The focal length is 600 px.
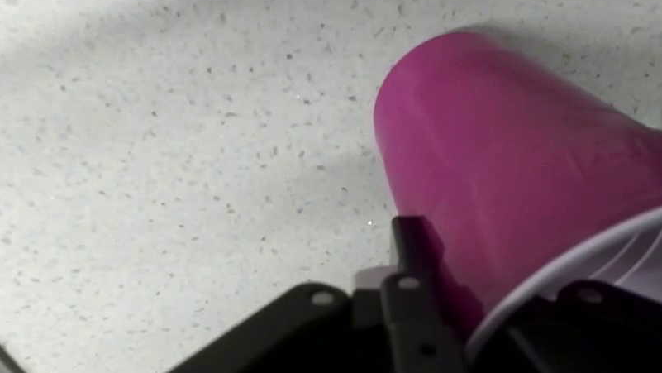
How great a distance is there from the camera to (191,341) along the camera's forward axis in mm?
294

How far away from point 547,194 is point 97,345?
0.240 meters

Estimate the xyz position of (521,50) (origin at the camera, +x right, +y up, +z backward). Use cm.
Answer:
(7.1, 5.1, -22.8)

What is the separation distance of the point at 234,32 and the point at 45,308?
0.520 feet

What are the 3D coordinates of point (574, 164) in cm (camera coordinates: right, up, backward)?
(5.0, 0.4, -12.6)

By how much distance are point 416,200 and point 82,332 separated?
0.197 metres

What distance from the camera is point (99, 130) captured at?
0.226m

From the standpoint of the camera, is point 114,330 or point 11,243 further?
point 114,330

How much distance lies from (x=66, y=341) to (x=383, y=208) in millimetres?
165

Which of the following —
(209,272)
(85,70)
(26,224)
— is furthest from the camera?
(209,272)

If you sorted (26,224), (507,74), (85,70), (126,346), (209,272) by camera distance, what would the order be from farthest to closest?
(126,346) > (209,272) > (26,224) > (85,70) > (507,74)

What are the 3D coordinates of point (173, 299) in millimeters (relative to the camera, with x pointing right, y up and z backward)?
(-73, -53, -278)

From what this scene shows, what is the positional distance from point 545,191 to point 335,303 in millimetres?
49

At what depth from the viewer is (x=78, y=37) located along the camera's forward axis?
205 millimetres

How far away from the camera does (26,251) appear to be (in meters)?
0.253

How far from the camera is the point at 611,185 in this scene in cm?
11.9

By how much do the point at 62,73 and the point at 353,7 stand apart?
10.6 cm

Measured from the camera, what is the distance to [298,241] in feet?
0.875

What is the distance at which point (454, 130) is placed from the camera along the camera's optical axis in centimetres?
16.2

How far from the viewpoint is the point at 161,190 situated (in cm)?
24.4

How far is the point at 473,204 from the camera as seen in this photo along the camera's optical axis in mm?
137

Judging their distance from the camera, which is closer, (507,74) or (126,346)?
(507,74)
